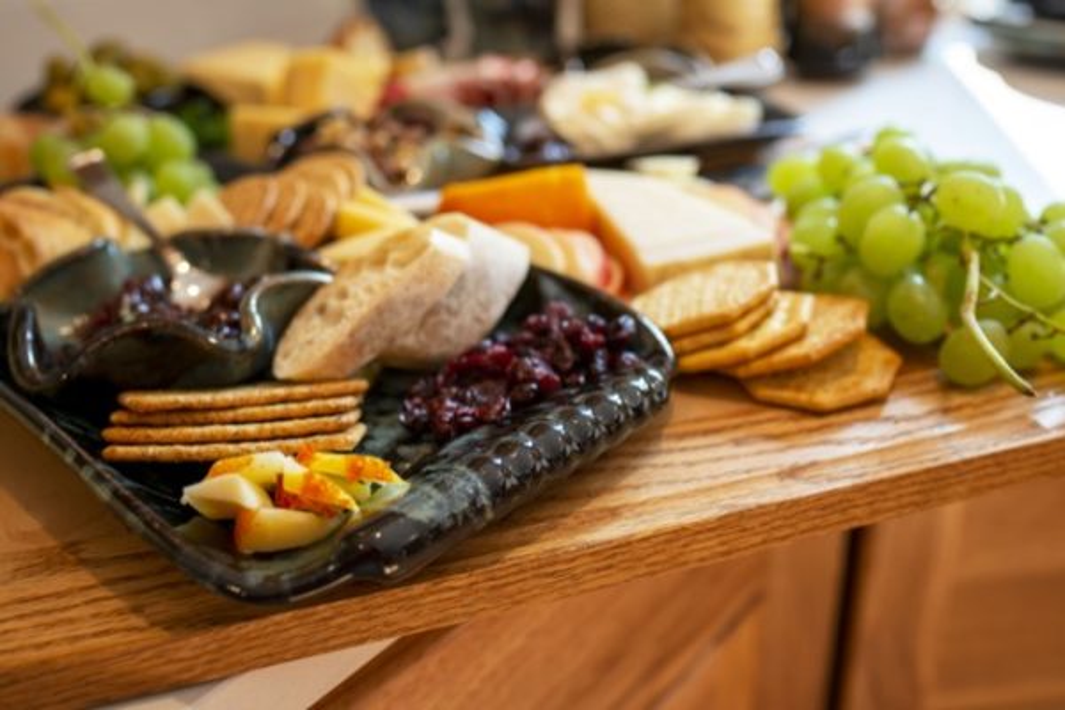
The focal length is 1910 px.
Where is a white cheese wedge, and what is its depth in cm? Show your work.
Pixel: (670, 228)
Opposite edges: (591, 197), (773, 254)
Size in the image = √((773 - 591)² + (254 - 197)²) = 191 px
Real size ≈ 6.0 cm
Distance = focal length × real size / size in the image = 1910 × 6.0 / 191 = 60.0 cm
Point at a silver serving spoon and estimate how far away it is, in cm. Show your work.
Pixel: (174, 261)
Opposite edges: (78, 153), (210, 304)
Size in the image = √((210 - 78)² + (304 - 153)²) = 201 px
Real size ≈ 6.2 cm
Distance = focal length × real size / size in the image = 1910 × 6.2 / 201 = 58.9 cm
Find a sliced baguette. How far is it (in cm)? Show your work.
Pixel: (370, 304)
Opposite edges: (274, 375), (458, 238)
Size in the image = √((458 - 274)² + (375 - 238)²) = 229 px
Real size ≈ 6.3 cm
Distance = focal length × real size / size in the image = 1910 × 6.3 / 229 = 52.5 cm
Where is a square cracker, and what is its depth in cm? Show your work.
Pixel: (233, 449)
Opposite edges: (103, 457), (361, 439)
Size in the image = √((361 - 103)² + (457 - 439)²) = 259 px
Real size ≈ 6.5 cm
Distance = focal length × real size / size in the image = 1910 × 6.5 / 259 = 47.9 cm
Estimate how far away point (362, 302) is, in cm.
52.4
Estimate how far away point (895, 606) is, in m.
0.58
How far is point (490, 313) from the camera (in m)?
0.55
